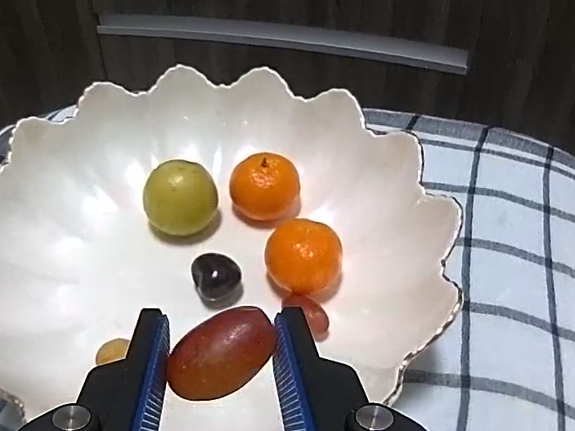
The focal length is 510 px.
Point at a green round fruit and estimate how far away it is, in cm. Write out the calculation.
Pixel: (181, 198)
Opposite edges: (178, 158), (182, 239)
Span in pixels = sqrt((182 - 178)^2 + (239 - 158)^2) = 81 px
Real span: about 5.0 cm
Distance = focal length * real span / span in pixels = 510 * 5.0 / 81 = 31.5 cm
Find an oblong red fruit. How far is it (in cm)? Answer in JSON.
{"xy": [218, 352], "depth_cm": 11.5}
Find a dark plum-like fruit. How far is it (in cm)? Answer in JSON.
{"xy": [215, 276], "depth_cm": 27.6}
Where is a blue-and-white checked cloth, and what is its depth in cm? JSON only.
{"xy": [563, 276], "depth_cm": 27.6}
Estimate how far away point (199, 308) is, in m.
0.28
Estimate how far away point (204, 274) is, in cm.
27.8
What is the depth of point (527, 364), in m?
0.24
